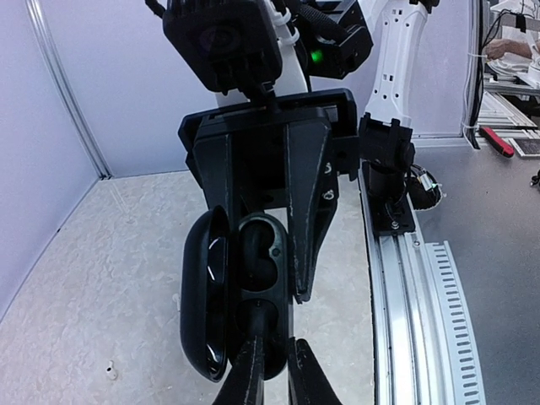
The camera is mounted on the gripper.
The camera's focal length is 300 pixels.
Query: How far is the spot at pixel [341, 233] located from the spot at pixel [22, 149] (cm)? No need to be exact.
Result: ~74 centimetres.
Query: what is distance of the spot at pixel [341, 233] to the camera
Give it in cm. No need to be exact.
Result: ~46 centimetres.
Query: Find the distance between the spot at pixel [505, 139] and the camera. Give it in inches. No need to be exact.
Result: ~22 inches.
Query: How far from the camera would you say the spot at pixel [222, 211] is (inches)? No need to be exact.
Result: ~5 inches.
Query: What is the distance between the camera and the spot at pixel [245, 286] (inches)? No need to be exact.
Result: ~4 inches.
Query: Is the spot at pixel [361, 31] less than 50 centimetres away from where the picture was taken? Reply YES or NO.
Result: YES.
